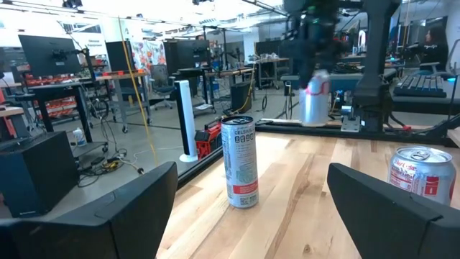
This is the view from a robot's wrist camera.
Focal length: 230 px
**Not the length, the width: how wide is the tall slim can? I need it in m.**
0.057

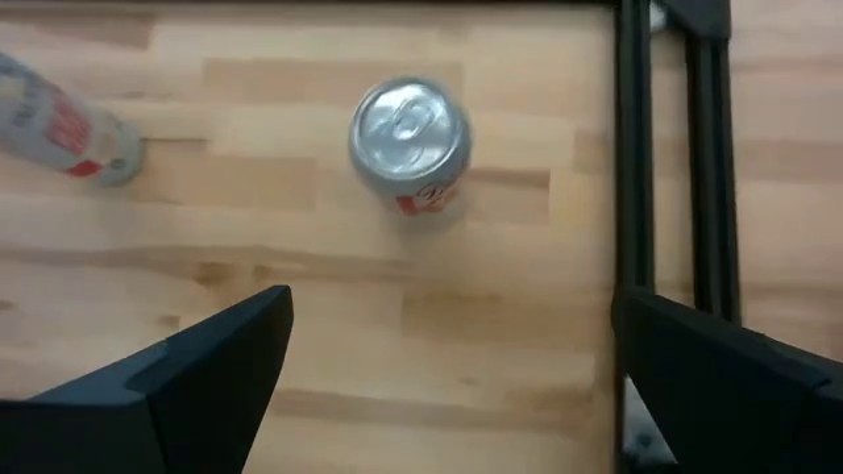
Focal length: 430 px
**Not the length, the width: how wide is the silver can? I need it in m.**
0.062

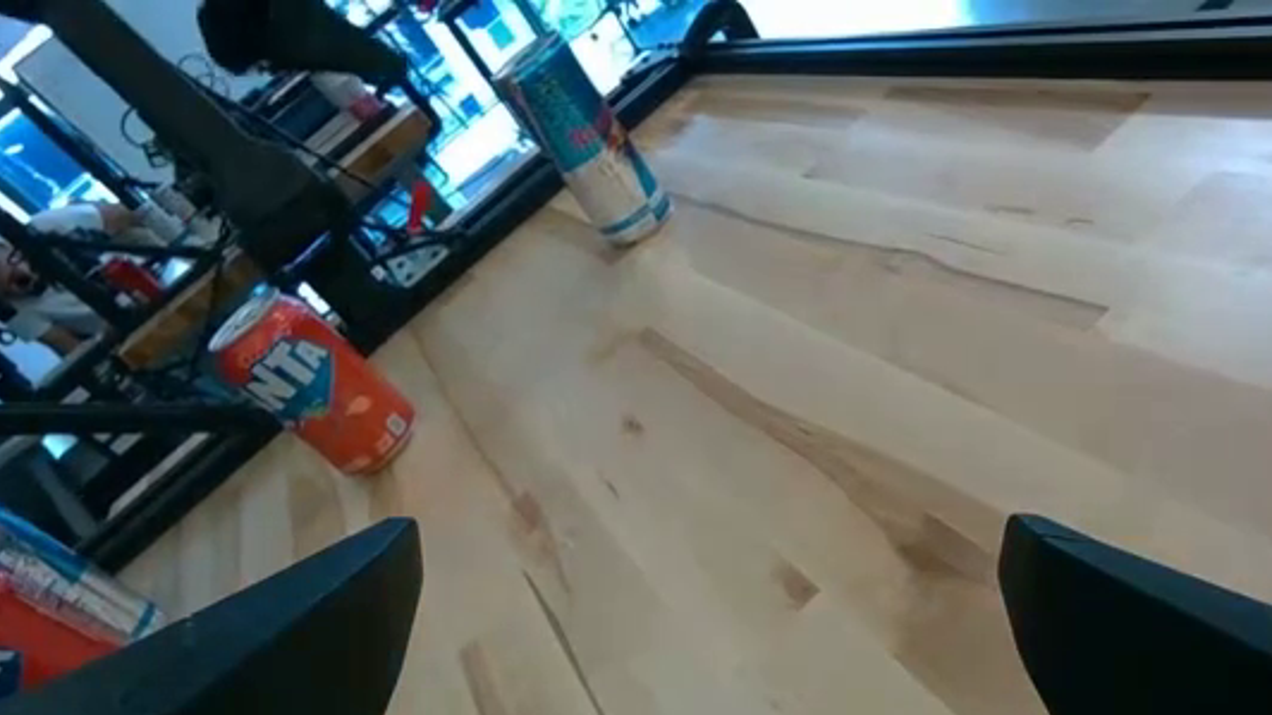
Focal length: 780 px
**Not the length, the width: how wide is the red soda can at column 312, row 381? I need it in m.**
0.062

